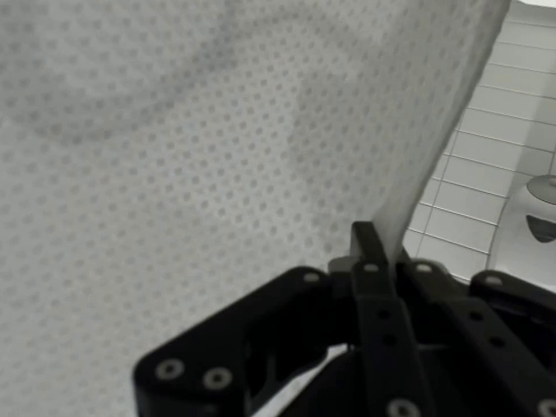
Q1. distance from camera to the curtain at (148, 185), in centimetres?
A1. Close to 18.4 centimetres.

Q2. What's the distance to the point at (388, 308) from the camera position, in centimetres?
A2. I'd say 9.9 centimetres.

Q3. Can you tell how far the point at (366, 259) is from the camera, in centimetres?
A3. 13.3 centimetres from the camera.

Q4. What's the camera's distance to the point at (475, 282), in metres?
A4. The depth is 0.121 metres.

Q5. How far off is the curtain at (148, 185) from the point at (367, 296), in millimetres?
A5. Just about 115 millimetres.

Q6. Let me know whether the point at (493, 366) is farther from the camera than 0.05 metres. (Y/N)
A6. Y

